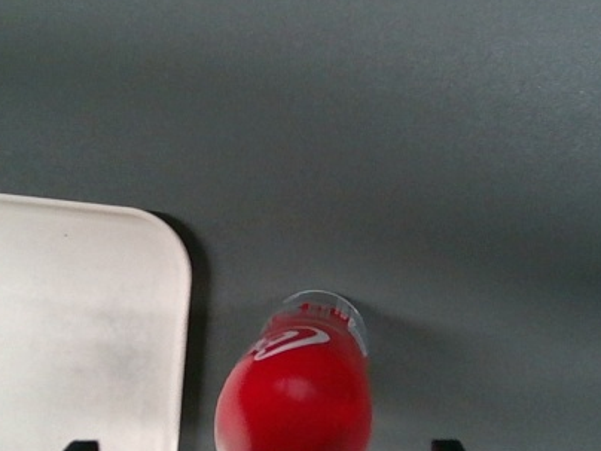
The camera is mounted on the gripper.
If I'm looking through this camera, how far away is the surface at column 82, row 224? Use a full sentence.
The estimated depth of the surface at column 82, row 224 from the camera is 11.6 inches.
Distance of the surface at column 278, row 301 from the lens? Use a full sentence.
The camera depth at the surface at column 278, row 301 is 11.5 inches.
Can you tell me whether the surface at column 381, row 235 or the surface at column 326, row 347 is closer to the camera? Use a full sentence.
Between the surface at column 381, row 235 and the surface at column 326, row 347, the lens is nearest to the surface at column 326, row 347.
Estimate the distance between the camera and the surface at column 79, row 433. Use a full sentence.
From where the picture was taken, the surface at column 79, row 433 is about 11.8 inches away.
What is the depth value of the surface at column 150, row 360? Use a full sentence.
The distance from the camera to the surface at column 150, row 360 is 11.7 inches.
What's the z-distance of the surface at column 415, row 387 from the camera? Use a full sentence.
The distance from the camera to the surface at column 415, row 387 is 11.4 inches.
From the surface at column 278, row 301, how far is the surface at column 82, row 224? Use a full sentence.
The distance of the surface at column 278, row 301 from the surface at column 82, row 224 is about 4.3 inches.
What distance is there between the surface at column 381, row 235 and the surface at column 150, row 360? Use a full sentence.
A straight line from the surface at column 381, row 235 to the surface at column 150, row 360 would be 5.4 inches long.
